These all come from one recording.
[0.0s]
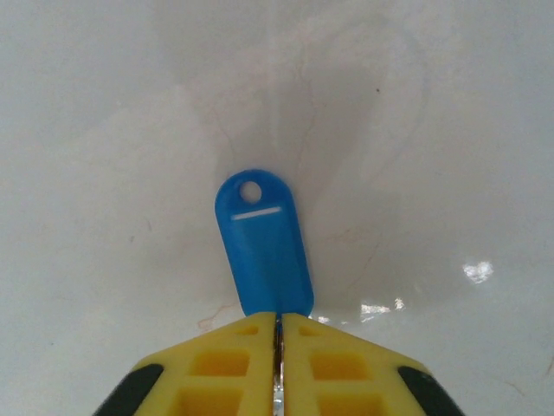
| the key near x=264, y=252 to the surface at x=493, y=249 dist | 0.062 m |
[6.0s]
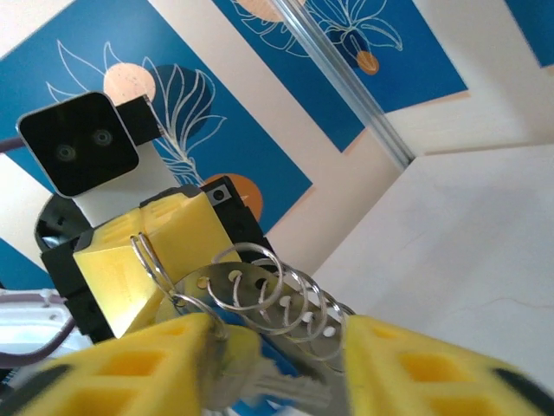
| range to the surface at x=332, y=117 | 0.843 m |
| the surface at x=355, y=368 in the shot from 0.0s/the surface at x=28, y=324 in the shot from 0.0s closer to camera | The surface at x=355, y=368 in the shot from 0.0s |
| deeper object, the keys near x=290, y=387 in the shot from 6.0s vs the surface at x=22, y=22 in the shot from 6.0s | The surface at x=22, y=22 in the shot from 6.0s |
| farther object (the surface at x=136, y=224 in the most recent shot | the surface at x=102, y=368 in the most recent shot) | The surface at x=136, y=224 in the most recent shot |
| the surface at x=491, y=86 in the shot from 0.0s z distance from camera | 0.082 m |
